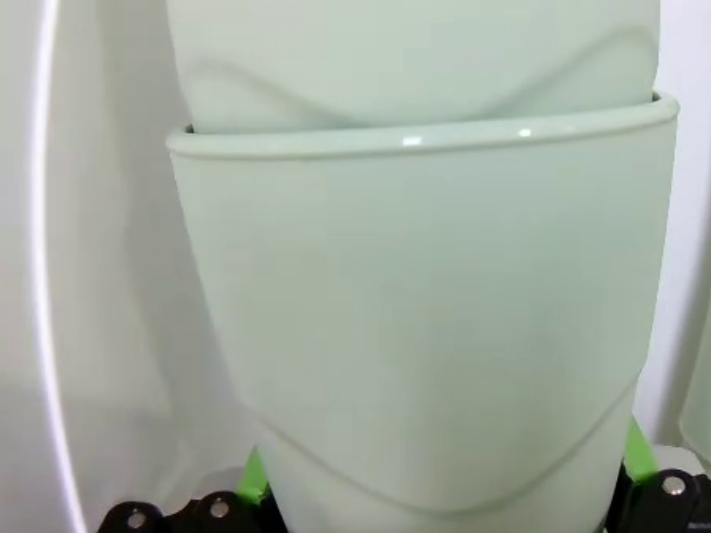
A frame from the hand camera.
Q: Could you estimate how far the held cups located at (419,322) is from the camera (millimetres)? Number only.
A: 64
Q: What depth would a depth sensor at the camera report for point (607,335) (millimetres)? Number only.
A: 71
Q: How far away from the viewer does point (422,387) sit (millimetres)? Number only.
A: 69
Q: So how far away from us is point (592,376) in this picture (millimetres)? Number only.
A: 73
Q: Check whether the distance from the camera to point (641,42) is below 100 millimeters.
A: yes
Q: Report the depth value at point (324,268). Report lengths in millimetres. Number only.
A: 64
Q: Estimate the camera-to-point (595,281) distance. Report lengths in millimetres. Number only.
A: 66
